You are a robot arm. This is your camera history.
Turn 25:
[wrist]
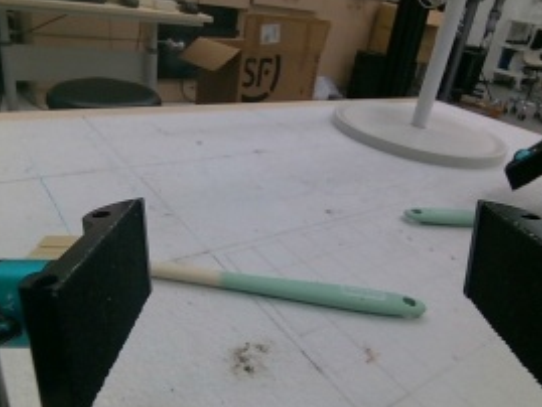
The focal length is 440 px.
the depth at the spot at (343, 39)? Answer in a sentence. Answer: The distance from the camera to the spot at (343, 39) is 333.6 centimetres.
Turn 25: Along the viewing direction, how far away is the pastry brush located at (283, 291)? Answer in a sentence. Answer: Seen from the camera, the pastry brush located at (283, 291) lies at a depth of 22.2 centimetres.
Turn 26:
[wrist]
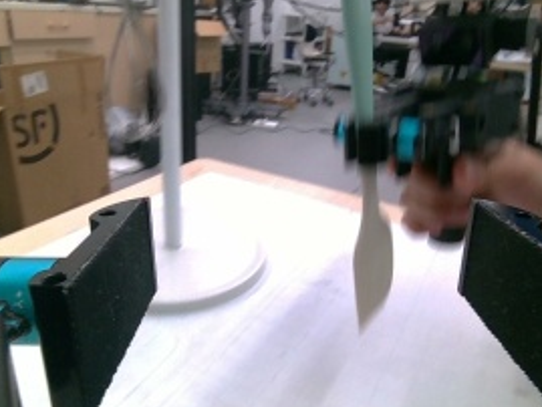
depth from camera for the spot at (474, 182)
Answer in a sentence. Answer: The spot at (474, 182) appears at a camera distance of 25.5 centimetres.
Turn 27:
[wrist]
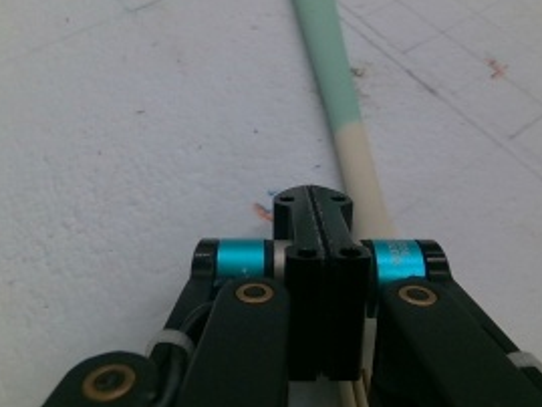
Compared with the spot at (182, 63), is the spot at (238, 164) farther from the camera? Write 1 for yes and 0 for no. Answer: 0
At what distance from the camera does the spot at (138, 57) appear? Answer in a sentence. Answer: The distance from the camera to the spot at (138, 57) is 15.5 centimetres.
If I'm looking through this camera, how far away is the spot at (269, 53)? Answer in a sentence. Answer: In camera coordinates, the spot at (269, 53) has a depth of 15.6 centimetres.
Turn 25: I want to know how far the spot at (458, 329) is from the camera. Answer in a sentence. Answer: In camera coordinates, the spot at (458, 329) has a depth of 22.2 centimetres.
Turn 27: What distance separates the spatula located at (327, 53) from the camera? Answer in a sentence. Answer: The z-distance from the camera to the spatula located at (327, 53) is 15.5 centimetres.
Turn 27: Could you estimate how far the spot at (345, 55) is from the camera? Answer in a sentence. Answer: Along the camera's viewing axis, the spot at (345, 55) is 15.4 centimetres out.
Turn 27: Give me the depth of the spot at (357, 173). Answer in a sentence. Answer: The range from the camera to the spot at (357, 173) is 12.9 centimetres.
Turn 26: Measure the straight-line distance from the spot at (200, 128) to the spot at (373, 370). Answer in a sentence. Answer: The distance from the spot at (200, 128) to the spot at (373, 370) is 313.6 centimetres.
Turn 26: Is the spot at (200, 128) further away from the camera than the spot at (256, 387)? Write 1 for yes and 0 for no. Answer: 1
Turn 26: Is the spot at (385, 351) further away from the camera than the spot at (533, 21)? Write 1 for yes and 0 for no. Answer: 1
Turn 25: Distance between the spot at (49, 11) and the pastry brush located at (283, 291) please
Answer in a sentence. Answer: Going straight from the spot at (49, 11) to the pastry brush located at (283, 291) covers 148.6 centimetres.
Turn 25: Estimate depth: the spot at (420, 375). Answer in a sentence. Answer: The spot at (420, 375) appears at a camera distance of 19.1 centimetres.
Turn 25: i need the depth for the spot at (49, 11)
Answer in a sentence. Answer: The spot at (49, 11) has a depth from the camera of 135.8 centimetres.
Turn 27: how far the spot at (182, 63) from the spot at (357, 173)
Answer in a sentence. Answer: From the spot at (182, 63) to the spot at (357, 173) it is 7.4 centimetres.
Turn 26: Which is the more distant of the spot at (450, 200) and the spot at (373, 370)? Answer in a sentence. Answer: Between the spot at (450, 200) and the spot at (373, 370), the object deeper in the scene is the spot at (373, 370).
